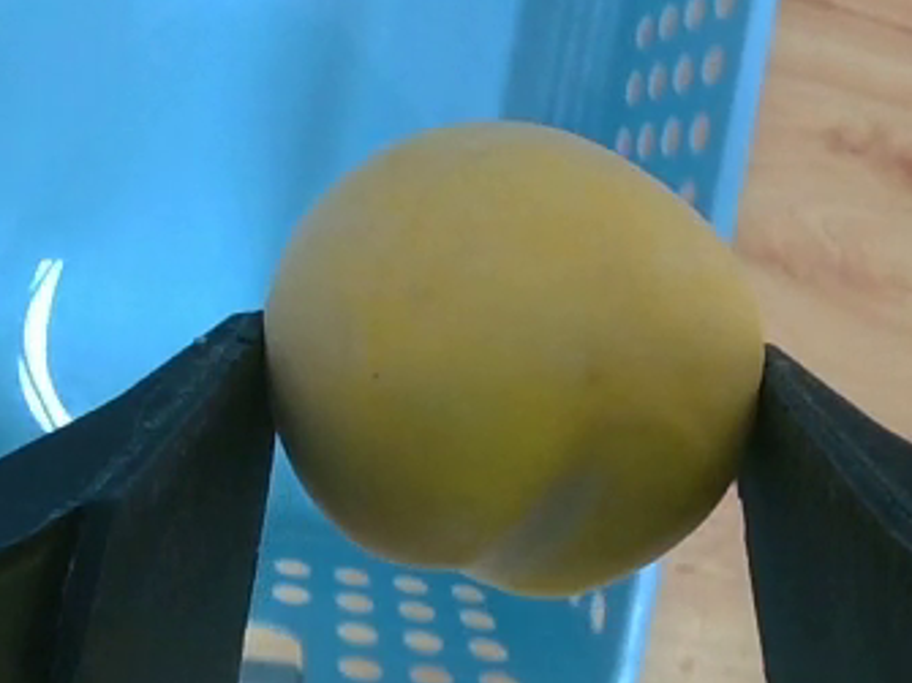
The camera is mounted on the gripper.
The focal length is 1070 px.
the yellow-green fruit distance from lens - 11 cm
